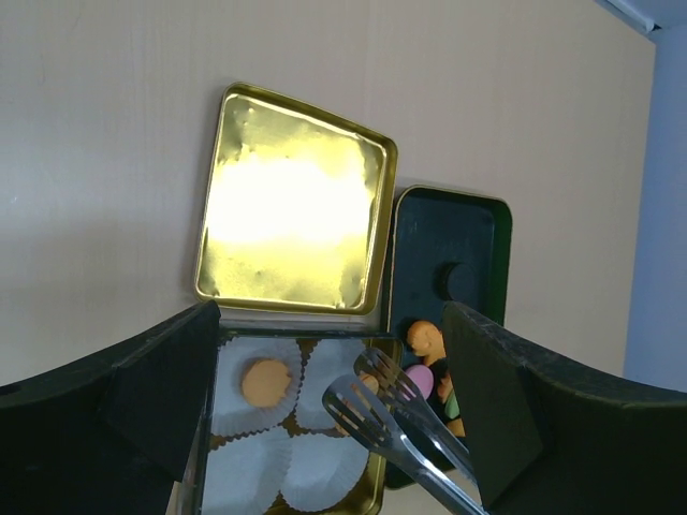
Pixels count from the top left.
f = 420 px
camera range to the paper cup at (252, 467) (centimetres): 35
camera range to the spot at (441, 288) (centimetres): 47
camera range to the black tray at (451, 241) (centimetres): 48
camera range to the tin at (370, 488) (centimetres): 39
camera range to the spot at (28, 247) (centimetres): 27
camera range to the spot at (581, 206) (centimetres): 62
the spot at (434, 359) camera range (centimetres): 46
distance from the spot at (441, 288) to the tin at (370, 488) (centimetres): 22
